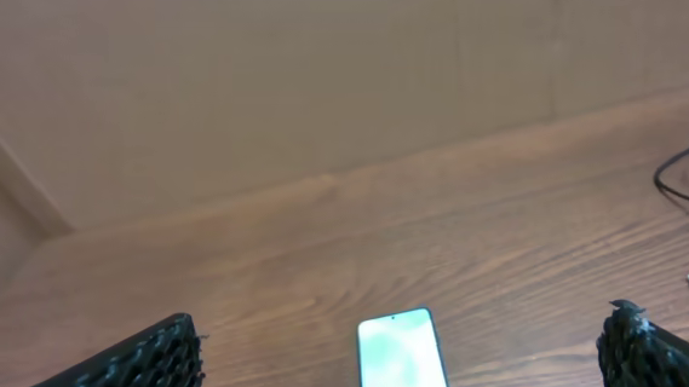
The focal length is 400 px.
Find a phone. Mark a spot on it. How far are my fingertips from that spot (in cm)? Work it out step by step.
Where the fingertips would meet: at (384, 334), depth: about 9.5 cm
Phone: at (405, 386), depth: about 34.2 cm
Forward = object depth - fingertip depth = 34.2 - 9.5 = 24.7 cm
Right of the fingertips: about 1.5 cm
Down from the fingertips: about 13.3 cm
Straight-line distance = sqrt(forward^2 + right^2 + down^2) = sqrt(24.7^2 + 1.5^2 + 13.3^2) = 28.1 cm
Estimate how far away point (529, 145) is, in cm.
59.6
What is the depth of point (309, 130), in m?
0.606
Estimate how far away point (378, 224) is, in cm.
52.2
